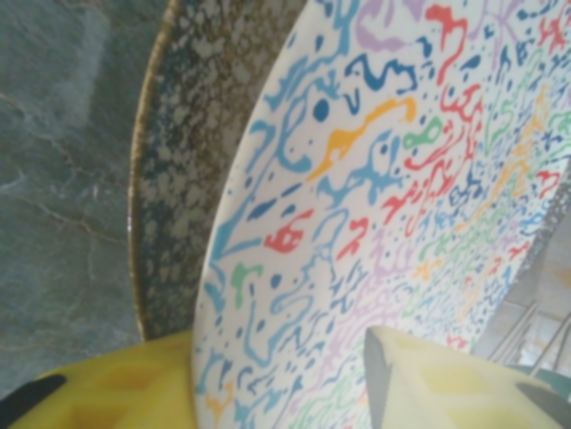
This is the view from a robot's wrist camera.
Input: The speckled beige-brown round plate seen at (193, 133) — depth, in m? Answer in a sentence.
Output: The estimated depth of the speckled beige-brown round plate seen at (193, 133) from the camera is 0.074 m.
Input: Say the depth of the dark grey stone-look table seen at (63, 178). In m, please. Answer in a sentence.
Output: Relative to the camera, the dark grey stone-look table seen at (63, 178) sits at a depth of 0.079 m.
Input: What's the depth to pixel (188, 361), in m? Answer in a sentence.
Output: The depth of pixel (188, 361) is 0.079 m.
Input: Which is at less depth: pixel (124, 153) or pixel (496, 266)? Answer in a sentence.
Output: When pixel (124, 153) and pixel (496, 266) are compared by distance to the camera, the closer is pixel (124, 153).
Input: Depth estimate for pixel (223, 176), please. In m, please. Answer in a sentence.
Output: The depth of pixel (223, 176) is 0.088 m.
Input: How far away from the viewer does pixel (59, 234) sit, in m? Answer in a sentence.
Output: The camera is separated from pixel (59, 234) by 0.083 m.
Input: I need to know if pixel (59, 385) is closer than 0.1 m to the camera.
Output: Yes
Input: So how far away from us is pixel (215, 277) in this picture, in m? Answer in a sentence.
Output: Along the camera's viewing axis, pixel (215, 277) is 0.071 m out.
